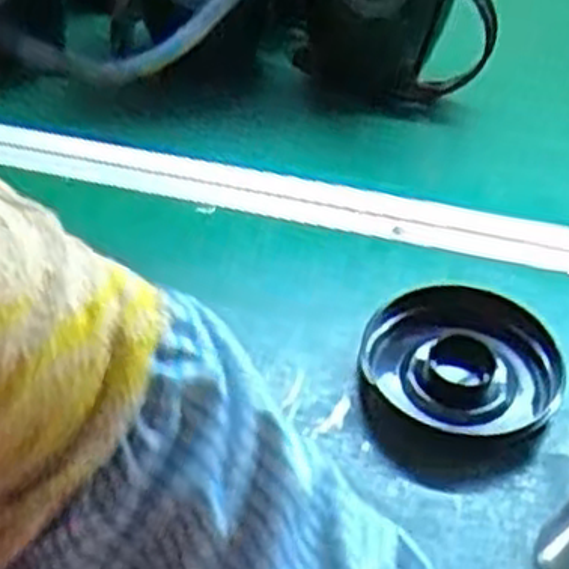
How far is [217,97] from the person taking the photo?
93.8cm

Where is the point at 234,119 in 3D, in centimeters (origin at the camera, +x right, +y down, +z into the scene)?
(-4.5, -14.9, 94.4)

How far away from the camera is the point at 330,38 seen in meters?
0.889

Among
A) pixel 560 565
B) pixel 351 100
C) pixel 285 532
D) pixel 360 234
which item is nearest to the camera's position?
pixel 285 532

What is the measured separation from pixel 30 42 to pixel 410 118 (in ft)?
1.065

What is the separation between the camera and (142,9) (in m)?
0.873

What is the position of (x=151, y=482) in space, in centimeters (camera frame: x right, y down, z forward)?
(-4.3, 6.4, 33.5)

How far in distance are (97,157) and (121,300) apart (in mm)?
452

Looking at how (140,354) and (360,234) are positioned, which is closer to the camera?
(140,354)

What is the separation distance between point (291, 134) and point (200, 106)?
87 mm

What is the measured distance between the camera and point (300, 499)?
14.05 inches

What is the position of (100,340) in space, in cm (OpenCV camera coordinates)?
(-5.8, 1.8, 33.1)

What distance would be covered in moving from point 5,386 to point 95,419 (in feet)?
0.111

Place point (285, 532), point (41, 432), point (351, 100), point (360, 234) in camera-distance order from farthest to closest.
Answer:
point (351, 100) → point (360, 234) → point (285, 532) → point (41, 432)

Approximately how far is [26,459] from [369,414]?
323mm

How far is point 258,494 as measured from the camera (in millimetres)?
351

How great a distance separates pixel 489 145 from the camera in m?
0.854

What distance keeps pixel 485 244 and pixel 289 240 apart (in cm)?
14.2

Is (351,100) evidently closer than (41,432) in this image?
No

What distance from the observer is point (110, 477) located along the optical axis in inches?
13.26

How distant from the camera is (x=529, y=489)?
0.595 metres

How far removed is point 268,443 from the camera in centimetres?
35.6

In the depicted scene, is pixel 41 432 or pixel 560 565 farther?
pixel 560 565
